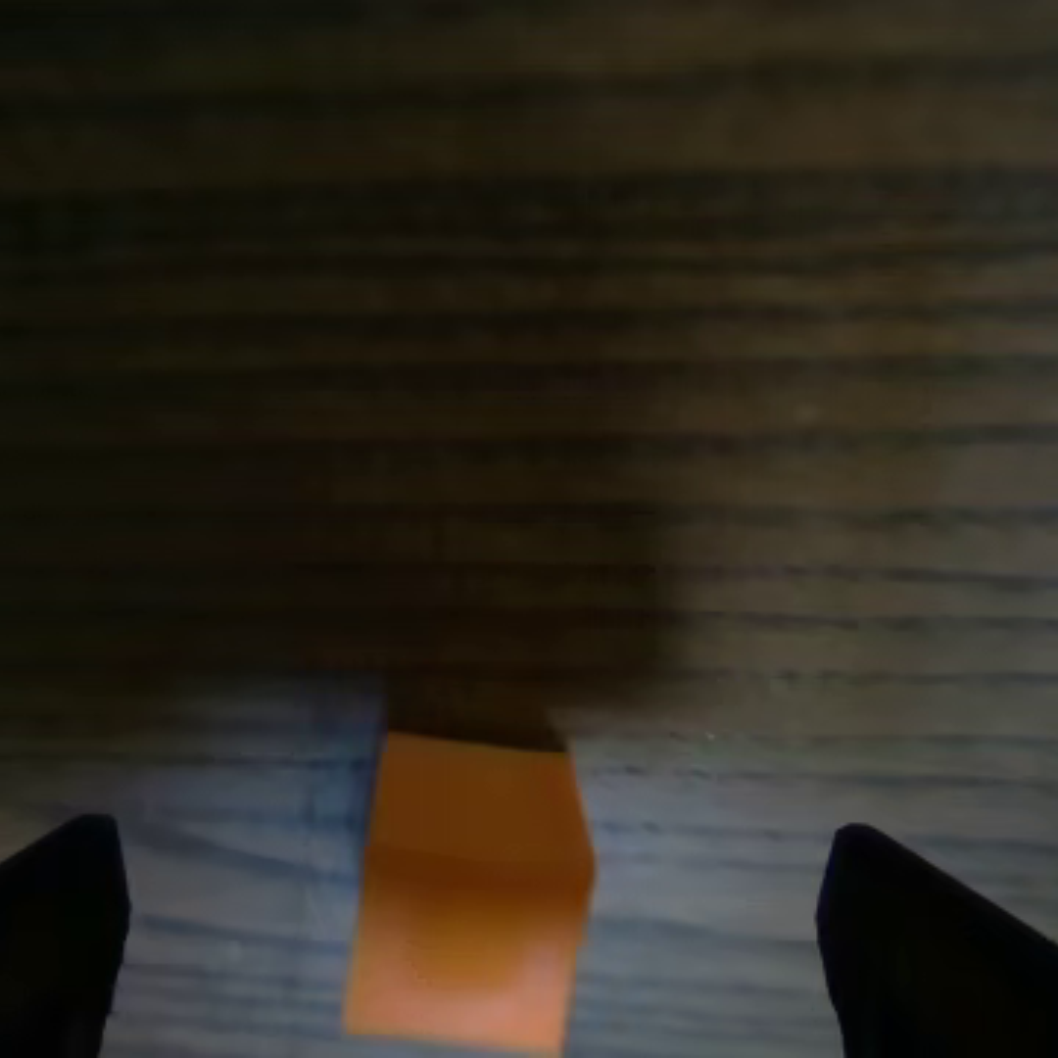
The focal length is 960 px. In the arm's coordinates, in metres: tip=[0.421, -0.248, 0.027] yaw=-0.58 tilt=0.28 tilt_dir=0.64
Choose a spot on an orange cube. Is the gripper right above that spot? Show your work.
Orange cube: at (474, 894)
Going straight down, the gripper lands at: (460, 834)
Gap right in the image ≈ 0.001 m
Gap up in the image ≈ -0.005 m
Image right, in the arm's axes = (cos(yaw), sin(yaw)) = (cos(-0.58), sin(-0.58)) = (0.836, -0.548)
Image up, in the arm's axes = (-sin(yaw), cos(yaw)) = (0.548, 0.836)
Move = gap right · image right + gap up · image up = 0.001 · (0.836, -0.548) + (-0.005) · (0.548, 0.836) = (-0.002, -0.005) m
Target = tip + move = (0.421, -0.248) + (-0.002, -0.005) = (0.419, -0.253) m
Length of the move = √((-0.002)² + (-0.005)²) = 0.005 m
Lined up (within 0.02 m)? 0.005 < 0.02, so yes
